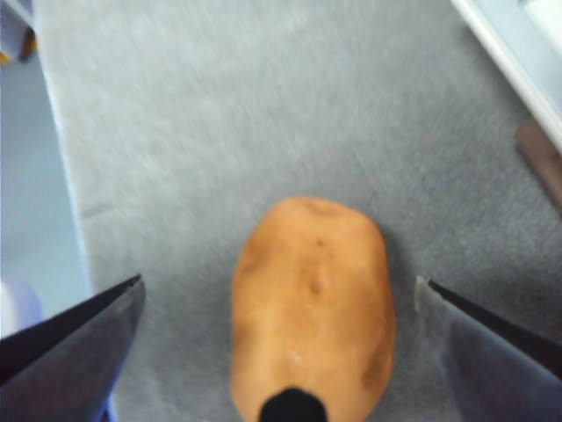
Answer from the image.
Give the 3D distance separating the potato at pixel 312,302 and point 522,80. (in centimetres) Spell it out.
thirteen centimetres
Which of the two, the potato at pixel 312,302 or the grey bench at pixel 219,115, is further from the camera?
the grey bench
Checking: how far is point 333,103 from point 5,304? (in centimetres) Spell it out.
twenty centimetres
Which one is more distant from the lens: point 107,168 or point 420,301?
point 107,168
